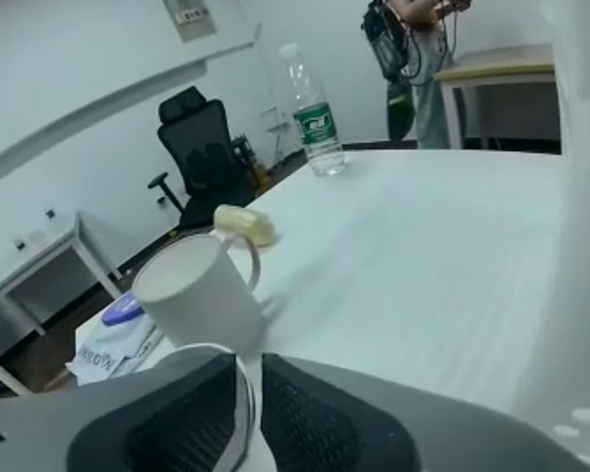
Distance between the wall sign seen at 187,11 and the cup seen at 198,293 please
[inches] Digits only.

121.9

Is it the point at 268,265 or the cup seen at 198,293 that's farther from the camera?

point at 268,265

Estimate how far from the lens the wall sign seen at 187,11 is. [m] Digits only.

2.027

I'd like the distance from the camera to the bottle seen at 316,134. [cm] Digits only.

43.1

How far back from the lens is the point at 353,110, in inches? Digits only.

99.1

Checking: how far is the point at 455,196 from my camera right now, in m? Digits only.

0.304

